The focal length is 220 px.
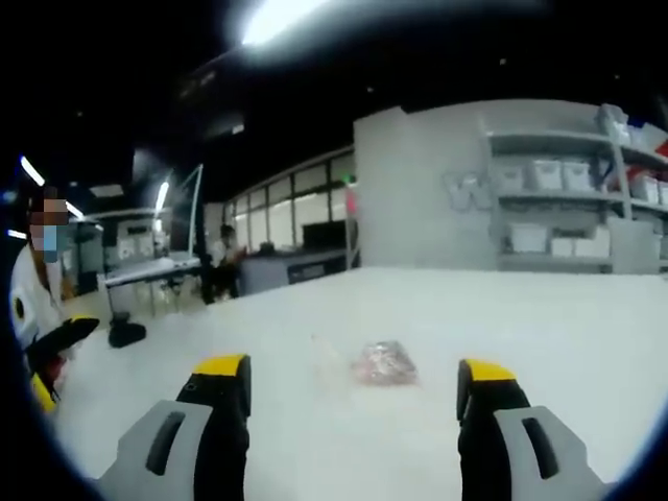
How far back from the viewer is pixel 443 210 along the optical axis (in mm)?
2452

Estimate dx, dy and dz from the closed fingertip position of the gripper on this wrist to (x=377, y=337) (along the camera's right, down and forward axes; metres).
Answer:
(0.035, 0.075, 0.215)

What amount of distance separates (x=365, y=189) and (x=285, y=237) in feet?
7.756

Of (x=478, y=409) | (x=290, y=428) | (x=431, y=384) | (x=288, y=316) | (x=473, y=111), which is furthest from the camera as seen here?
(x=473, y=111)

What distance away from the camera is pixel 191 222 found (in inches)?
17.12

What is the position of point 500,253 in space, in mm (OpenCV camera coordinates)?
(1589, -53, 1925)

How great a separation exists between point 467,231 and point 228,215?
17.777ft

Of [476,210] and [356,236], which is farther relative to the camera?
[356,236]

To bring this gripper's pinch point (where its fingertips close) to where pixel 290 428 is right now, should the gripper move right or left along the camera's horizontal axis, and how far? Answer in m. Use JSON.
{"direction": "left", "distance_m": 0.064}

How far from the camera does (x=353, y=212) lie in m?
2.817

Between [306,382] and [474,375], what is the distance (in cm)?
20.5

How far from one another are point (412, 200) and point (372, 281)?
6.699ft

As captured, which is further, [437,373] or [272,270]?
[272,270]

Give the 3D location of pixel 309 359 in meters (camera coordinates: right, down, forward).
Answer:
(-0.055, 0.141, 0.280)

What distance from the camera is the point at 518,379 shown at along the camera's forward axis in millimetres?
169

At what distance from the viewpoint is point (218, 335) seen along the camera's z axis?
13.42 inches

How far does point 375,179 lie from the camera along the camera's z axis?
274.2cm

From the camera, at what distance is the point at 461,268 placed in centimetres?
235.2

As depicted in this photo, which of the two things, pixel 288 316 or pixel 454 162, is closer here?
pixel 288 316

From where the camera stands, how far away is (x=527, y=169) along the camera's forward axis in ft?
4.928

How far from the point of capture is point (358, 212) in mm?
2892

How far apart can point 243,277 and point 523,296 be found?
2782mm

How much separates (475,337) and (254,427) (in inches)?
12.89

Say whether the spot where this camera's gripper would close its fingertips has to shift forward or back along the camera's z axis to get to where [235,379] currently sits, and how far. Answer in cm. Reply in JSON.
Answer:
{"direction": "back", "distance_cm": 5.0}

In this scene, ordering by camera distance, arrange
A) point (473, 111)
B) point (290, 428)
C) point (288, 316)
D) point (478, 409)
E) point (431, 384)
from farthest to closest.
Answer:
point (473, 111) → point (288, 316) → point (431, 384) → point (290, 428) → point (478, 409)

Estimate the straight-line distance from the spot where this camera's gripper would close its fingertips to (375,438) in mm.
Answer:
97

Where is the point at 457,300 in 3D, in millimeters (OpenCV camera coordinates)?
(272, 105, 498)
